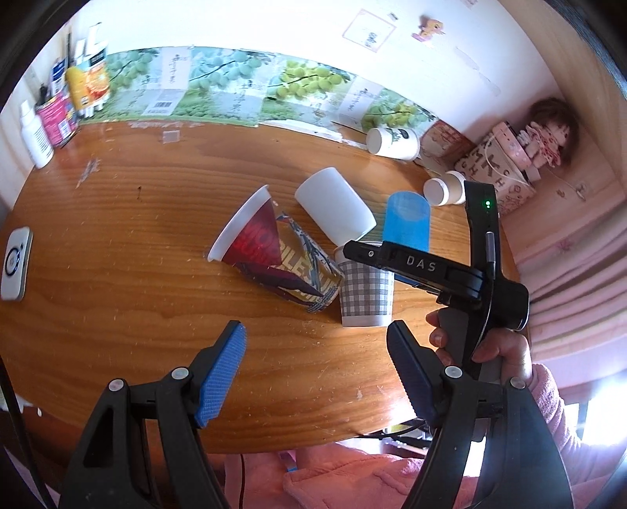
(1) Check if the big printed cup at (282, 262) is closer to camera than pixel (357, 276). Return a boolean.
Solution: true
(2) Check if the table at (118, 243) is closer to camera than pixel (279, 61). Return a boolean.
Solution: true
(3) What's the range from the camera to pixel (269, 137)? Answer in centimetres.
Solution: approximately 33.9 cm
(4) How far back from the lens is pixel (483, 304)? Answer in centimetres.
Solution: approximately 13.3 cm
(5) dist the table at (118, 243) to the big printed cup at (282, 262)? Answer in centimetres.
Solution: approximately 19.4 cm
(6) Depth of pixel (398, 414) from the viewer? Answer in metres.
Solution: approximately 0.246 m
